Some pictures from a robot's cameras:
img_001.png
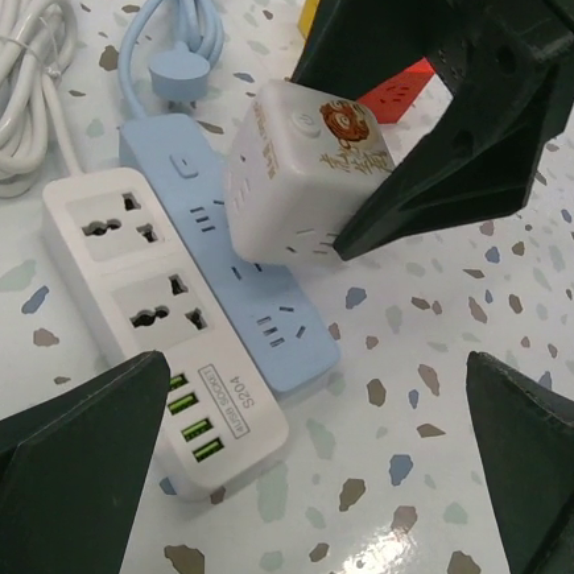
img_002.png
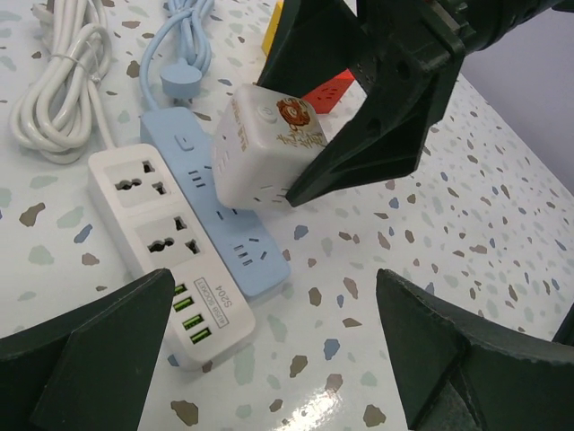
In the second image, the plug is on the left.
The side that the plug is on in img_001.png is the left.
